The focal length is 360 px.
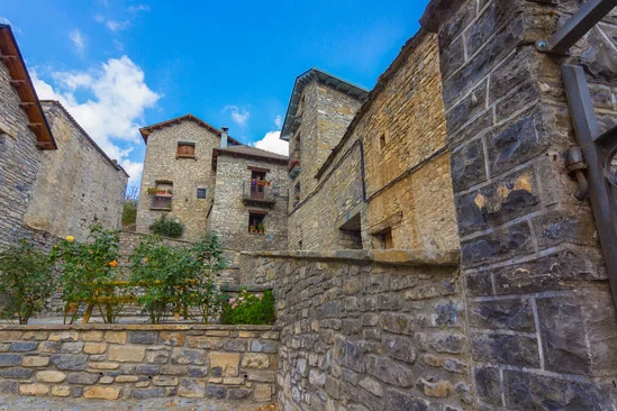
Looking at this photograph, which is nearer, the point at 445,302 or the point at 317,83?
the point at 445,302

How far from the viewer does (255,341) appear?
15.1ft

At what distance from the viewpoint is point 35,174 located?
9.23 m

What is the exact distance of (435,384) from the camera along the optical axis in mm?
1667

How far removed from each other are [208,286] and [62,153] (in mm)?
10636

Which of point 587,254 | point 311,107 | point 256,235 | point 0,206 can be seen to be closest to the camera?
point 587,254

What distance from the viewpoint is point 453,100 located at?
164 cm

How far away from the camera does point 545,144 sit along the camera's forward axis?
115 centimetres

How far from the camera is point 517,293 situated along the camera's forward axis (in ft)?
3.90

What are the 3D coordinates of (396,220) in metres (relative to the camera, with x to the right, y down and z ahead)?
(1.64, 0.28, 6.75)

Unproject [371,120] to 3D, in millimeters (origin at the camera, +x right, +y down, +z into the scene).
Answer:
(1409, -1905, 8026)

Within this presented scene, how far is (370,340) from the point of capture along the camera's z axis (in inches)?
92.5

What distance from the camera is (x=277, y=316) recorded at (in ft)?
16.0

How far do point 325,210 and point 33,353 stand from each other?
773 cm

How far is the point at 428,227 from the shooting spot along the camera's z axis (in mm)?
5810

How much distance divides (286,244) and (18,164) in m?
12.2

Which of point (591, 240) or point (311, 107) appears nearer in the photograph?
point (591, 240)

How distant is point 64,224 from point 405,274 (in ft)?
45.6

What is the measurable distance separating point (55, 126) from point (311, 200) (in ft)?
29.0

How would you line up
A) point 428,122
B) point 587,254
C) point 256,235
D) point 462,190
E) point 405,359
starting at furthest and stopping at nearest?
point 256,235
point 428,122
point 405,359
point 462,190
point 587,254

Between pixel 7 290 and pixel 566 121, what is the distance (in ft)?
22.3

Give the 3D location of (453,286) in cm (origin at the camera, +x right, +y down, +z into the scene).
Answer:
(64, 36, 159)

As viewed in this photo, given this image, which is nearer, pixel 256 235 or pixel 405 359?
pixel 405 359
